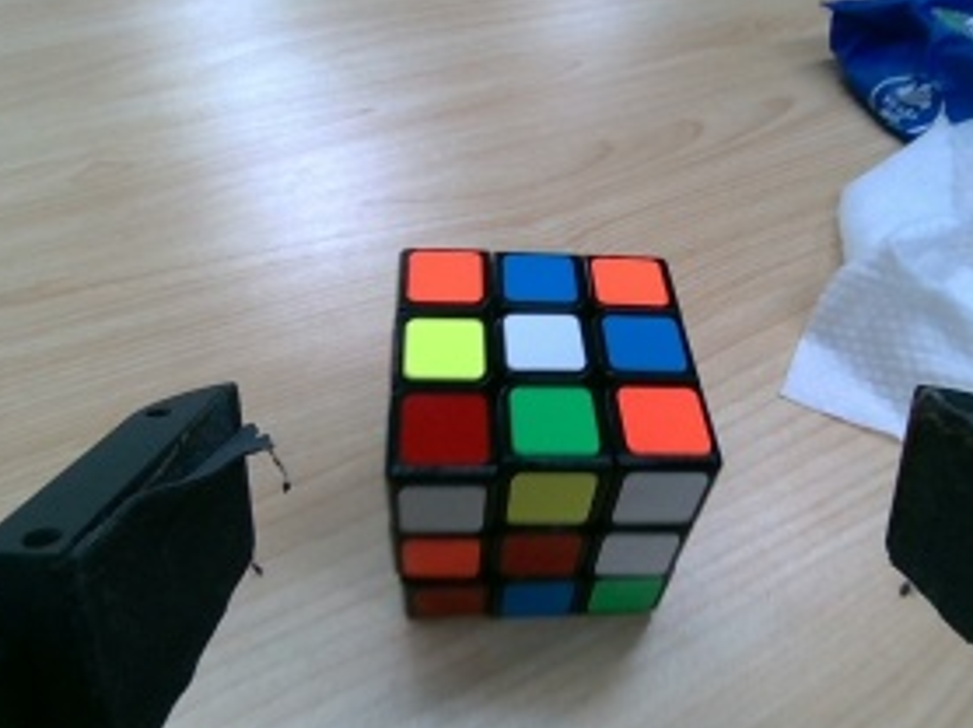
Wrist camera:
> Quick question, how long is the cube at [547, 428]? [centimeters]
I'd say 7.5 cm.
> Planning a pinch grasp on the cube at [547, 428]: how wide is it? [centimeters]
Looks like 5.3 cm.
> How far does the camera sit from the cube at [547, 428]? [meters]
Its depth is about 0.127 m.
